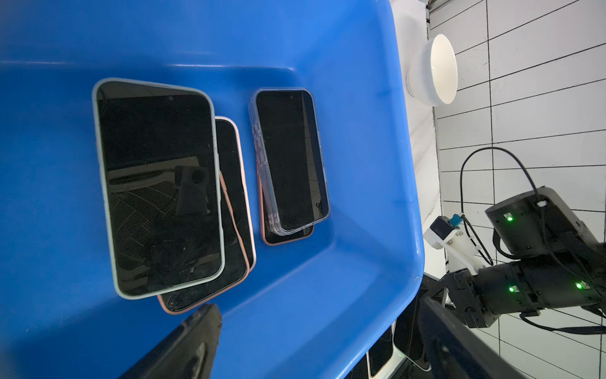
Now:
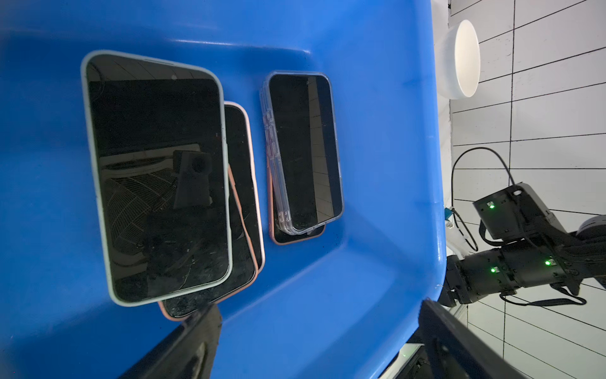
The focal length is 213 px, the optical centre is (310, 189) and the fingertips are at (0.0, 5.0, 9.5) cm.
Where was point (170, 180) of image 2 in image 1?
[171, 193]
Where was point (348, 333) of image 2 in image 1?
[335, 322]
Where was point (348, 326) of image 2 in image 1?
[335, 317]
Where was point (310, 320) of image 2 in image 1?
[299, 313]
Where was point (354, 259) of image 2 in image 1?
[343, 258]
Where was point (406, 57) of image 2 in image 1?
[375, 73]
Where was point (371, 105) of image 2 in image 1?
[350, 115]
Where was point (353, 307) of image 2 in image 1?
[340, 300]
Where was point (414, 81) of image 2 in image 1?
[384, 92]
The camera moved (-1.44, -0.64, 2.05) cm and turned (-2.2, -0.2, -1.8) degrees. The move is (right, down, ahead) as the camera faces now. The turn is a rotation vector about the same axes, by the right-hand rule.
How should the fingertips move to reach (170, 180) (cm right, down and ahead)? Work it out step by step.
Match in image 1: (171, 193)
Lens distortion: small
Corrected for the turn = (171, 193) rotated by (2.2, 0.2, 1.8) degrees = (172, 180)
Shift in x = 172 - 170 = 2 px, too small to triangulate
Estimated depth ≈ 15.2 cm
Right of the camera = (x - centre x) × depth / focal length = (170 - 310) × 15.2 / 213 = -10.0 cm
Down from the camera = (y - centre y) × depth / focal length = (180 - 189) × 15.2 / 213 = -0.6 cm
From the fingertips = (right, down, depth) - fingertips = (-10.0, -0.6, 15.2) - (0.0, 5.0, 9.5) = (-10.0, -5.6, 5.7) cm
Between the fingers? no
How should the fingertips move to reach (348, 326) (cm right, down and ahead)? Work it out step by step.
Match in image 1: (335, 317)
Lens distortion: small
Corrected for the turn = (335, 317) rotated by (2.2, 0.2, 1.8) degrees = (331, 307)
Shift in y = 307 - 326 = -19 px
Pixels from centre = 307 - 189 = 118 px
Depth = (focal length × move down - pixels from centre × move ahead) / shift = (213 × (-0.64) - 118 × 2.05) / (-19) = (-136.32 - 241.9) / (-19) = -378.22 / (-19) = 19.9 cm
Right of the camera ≈ 3.6 cm
Down from the camera ≈ 12.0 cm
From the fingertips = (right, down, depth) - fingertips = (3.6, 12.0, 19.9) - (0.0, 5.0, 9.5) = (3.6, 7.0, 10.4) cm
Between the fingers? no
